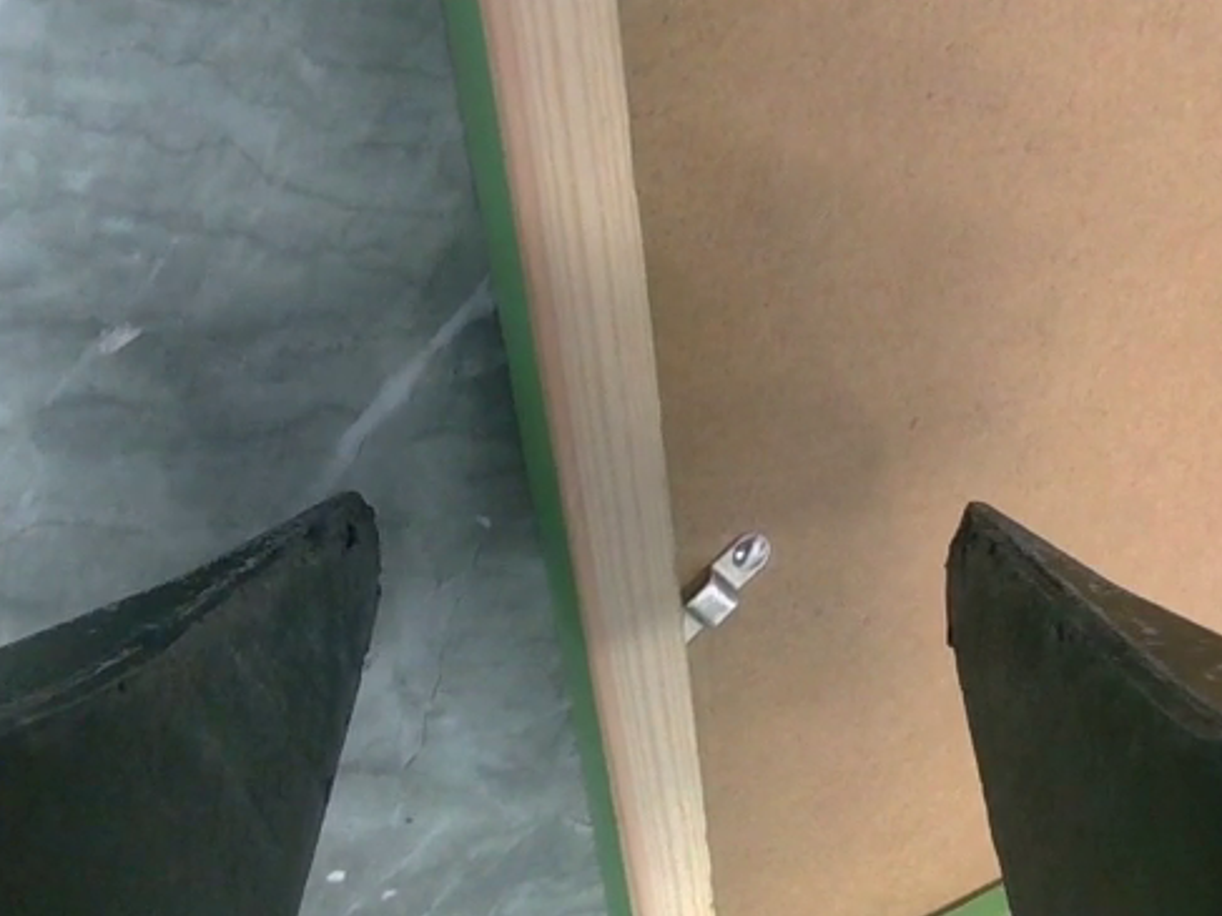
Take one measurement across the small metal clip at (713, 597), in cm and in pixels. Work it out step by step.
Physical size ≈ 2.0 cm
Edges: (685, 638), (759, 534)
Size in the image = √((759 − 685)² + (638 − 534)²) = 128 px
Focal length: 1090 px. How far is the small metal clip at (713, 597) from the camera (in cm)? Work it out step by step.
Depth = focal length × physical size ÷ size in the image = 1090 × 2.0 ÷ 128 = 17.0 cm
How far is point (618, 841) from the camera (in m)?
0.177
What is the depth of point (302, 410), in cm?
14.2
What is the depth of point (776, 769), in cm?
19.5
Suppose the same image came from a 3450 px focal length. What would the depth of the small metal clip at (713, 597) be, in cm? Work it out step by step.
Depth = focal length × physical size ÷ size in the image = 3450 × 2.0 ÷ 128 = 53.9 cm
